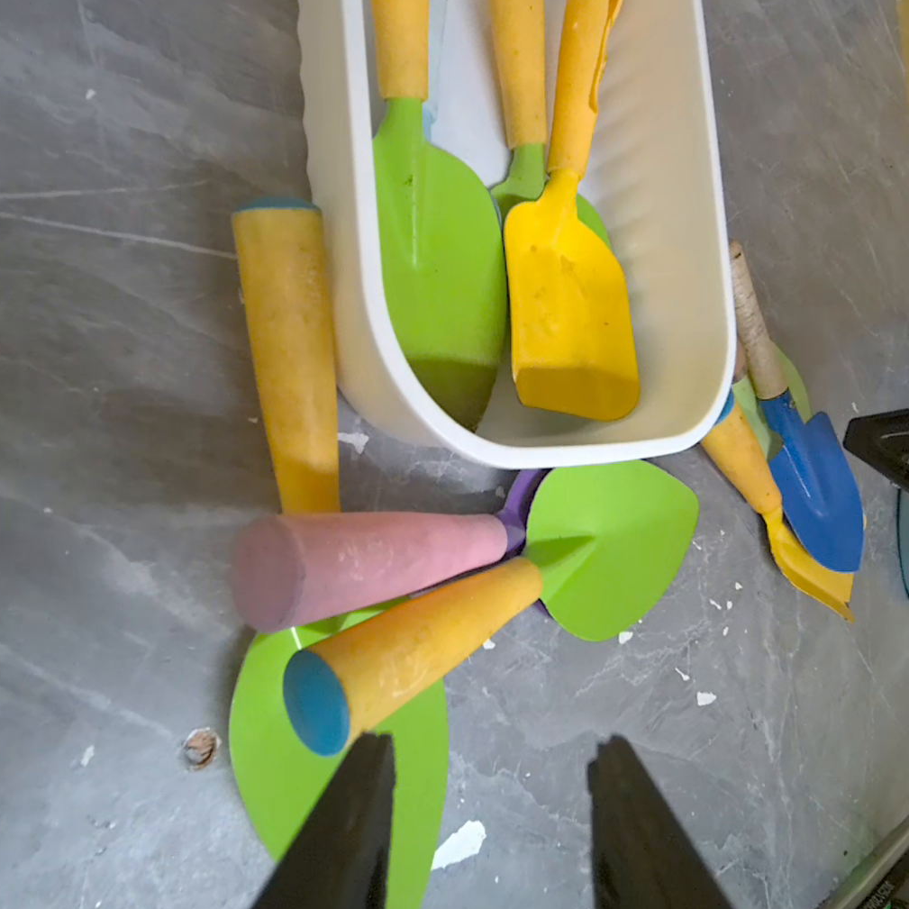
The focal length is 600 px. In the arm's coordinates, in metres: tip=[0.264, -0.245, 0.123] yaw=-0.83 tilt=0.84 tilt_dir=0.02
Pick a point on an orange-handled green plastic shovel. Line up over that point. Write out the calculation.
Orange-handled green plastic shovel: pixel (414, 643)
Going straight down, the gripper lands at: (317, 677)
Gap right in the image: about 0.029 m
Gap up in the image: about 0.005 m
Image right, in the arm's axes = (cos(yaw), sin(yaw)) = (cos(-0.83), sin(-0.83)) = (0.675, -0.738)
Image up, in the arm's axes = (-sin(yaw), cos(yaw)) = (0.738, 0.675)
Move = gap right * image right + gap up * image up = 0.029 * (0.675, -0.738) + 0.005 * (0.738, 0.675) = (0.023, -0.018) m
Target = tip + move = (0.264, -0.245) + (0.023, -0.018) = (0.287, -0.263) m
Distance to move = sqrt(0.023^2 + (-0.018)^2) = 0.029 m
Lined up before moving (within 0.02 m)? 0.029 >= 0.02, so no
